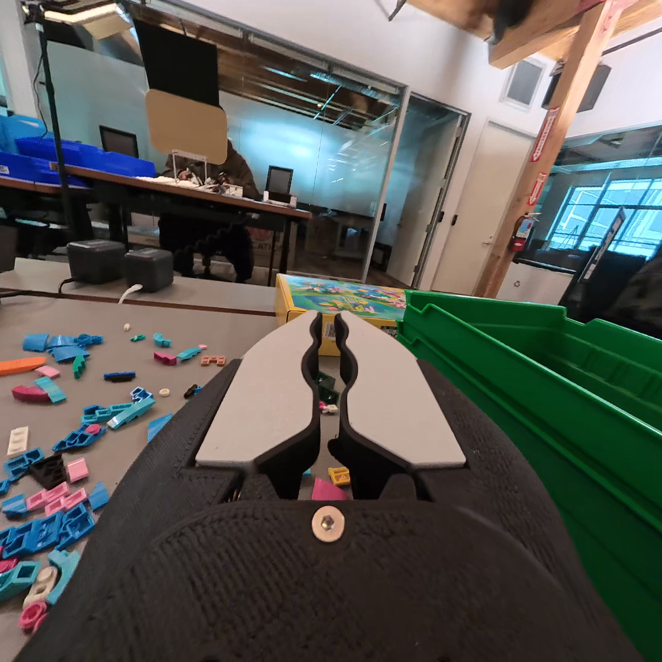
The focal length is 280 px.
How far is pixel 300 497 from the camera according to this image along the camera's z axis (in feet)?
0.607

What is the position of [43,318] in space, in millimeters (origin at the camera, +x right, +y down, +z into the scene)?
(-339, -14, 328)

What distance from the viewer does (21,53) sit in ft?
8.129

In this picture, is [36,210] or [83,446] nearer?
[83,446]

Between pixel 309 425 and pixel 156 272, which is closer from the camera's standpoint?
pixel 309 425

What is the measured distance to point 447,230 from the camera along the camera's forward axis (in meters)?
4.232

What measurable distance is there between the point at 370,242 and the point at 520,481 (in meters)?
4.178

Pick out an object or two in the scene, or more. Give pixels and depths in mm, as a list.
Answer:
- table (214, 322): 406 mm
- yellow set box (340, 301): 405 mm

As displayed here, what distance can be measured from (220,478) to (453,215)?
15.847 ft

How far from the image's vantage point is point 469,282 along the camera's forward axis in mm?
4773

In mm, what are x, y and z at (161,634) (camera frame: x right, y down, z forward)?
(-23, 42, 38)

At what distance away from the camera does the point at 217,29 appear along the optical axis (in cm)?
283.0

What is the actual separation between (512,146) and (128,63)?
4708 millimetres

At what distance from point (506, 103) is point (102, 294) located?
5108 millimetres

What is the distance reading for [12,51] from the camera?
2.457m

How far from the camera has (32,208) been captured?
1.334 metres

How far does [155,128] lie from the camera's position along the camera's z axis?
1290 millimetres

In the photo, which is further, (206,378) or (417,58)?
(417,58)
